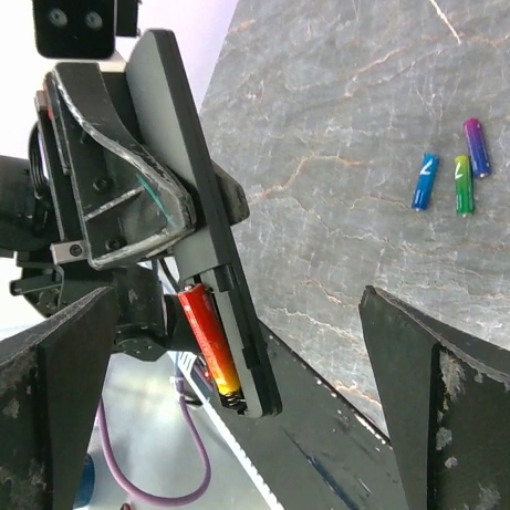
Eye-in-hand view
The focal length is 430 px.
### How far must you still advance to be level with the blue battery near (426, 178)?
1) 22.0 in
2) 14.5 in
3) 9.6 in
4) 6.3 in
4

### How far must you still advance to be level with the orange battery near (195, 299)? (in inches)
0.3 in

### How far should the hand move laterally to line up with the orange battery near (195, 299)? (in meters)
0.016 m left

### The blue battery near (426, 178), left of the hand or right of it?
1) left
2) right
2

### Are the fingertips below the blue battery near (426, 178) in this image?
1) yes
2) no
1

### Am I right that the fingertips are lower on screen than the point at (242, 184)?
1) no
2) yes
2

